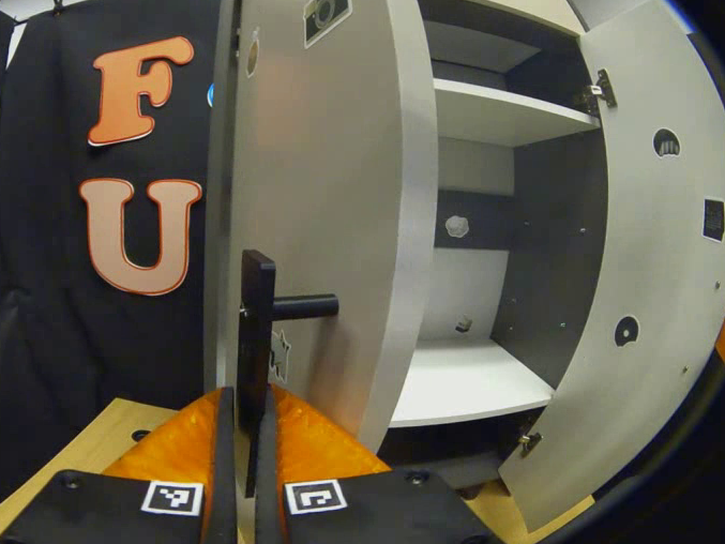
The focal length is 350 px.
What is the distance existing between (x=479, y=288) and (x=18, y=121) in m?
1.142

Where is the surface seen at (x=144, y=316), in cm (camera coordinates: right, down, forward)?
(-50.1, 13.5, 68.2)

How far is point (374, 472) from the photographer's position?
0.083 m

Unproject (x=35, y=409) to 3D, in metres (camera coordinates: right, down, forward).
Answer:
(-0.833, 0.501, 0.557)

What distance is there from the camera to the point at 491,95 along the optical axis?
1.082ft

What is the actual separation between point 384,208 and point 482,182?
568mm

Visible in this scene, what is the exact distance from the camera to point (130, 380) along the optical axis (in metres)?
0.718

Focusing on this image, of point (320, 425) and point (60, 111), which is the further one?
point (60, 111)

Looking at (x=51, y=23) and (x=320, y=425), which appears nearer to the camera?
(x=320, y=425)

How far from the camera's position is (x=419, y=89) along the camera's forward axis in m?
0.087

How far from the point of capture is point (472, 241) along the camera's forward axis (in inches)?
24.26

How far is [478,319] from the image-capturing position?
65.6 centimetres

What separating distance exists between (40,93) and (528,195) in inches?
44.86

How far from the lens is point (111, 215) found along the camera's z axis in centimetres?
59.1

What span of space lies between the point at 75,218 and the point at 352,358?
2.644ft

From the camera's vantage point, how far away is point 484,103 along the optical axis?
0.351m

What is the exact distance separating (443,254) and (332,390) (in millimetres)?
518

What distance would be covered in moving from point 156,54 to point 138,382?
0.969m

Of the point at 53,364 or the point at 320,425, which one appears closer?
the point at 320,425

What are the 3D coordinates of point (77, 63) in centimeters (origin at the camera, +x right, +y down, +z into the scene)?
(-66.0, -60.0, 47.3)

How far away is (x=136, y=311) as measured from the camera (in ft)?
2.211
